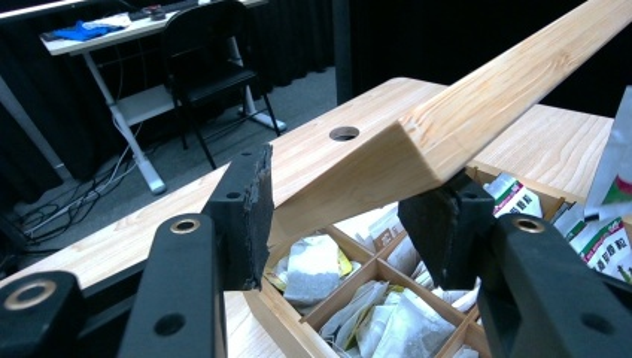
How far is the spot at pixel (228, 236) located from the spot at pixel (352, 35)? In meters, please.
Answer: It's about 1.126 m.
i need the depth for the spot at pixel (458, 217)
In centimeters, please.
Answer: Somewhere near 7.8 cm.
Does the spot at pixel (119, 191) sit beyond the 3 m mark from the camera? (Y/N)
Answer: N
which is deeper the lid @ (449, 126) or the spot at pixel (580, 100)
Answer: The spot at pixel (580, 100) is the farther one.
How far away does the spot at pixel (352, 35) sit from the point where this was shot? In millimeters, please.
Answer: It's 1081 mm away.
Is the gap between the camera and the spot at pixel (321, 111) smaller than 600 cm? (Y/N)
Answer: Y
